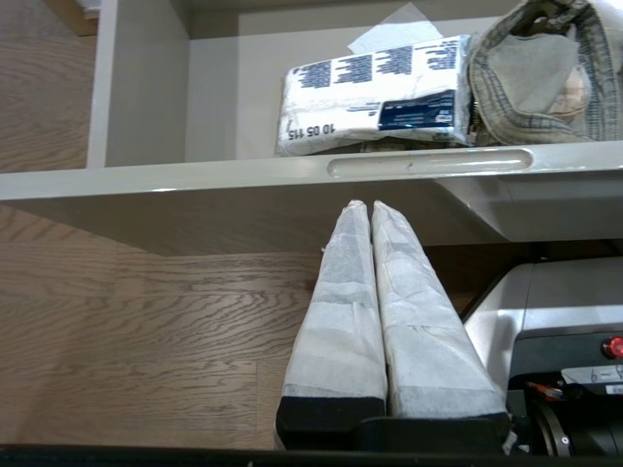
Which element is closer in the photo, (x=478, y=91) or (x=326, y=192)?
(x=326, y=192)

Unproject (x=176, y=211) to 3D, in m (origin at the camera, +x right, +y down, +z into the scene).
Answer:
(-0.100, -0.016, 0.318)

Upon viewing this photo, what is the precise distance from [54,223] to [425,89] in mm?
889

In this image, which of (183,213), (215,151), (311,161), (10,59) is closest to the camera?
(311,161)

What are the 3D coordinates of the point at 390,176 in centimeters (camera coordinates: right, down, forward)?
(4.8, -3.4, 25.3)

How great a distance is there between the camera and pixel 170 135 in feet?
1.536

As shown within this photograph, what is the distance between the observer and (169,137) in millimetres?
464

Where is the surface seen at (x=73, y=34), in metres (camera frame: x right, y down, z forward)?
(-0.591, -0.496, 1.078)

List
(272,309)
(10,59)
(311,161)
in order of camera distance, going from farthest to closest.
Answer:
(10,59) → (272,309) → (311,161)

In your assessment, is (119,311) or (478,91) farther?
(119,311)

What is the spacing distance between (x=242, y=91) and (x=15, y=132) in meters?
0.804

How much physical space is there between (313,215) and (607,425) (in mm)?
501

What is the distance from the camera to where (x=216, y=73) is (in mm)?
528

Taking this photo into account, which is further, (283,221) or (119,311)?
(119,311)

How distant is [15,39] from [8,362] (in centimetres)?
78.3

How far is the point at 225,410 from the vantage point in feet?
2.705

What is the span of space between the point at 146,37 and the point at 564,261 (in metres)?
0.592

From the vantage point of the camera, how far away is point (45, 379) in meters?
0.892

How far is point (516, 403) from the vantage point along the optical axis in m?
0.571

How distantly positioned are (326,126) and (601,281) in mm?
444

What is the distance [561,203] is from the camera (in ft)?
1.007

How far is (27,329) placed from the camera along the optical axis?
3.016 ft

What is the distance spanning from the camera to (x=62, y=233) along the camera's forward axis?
95.3cm
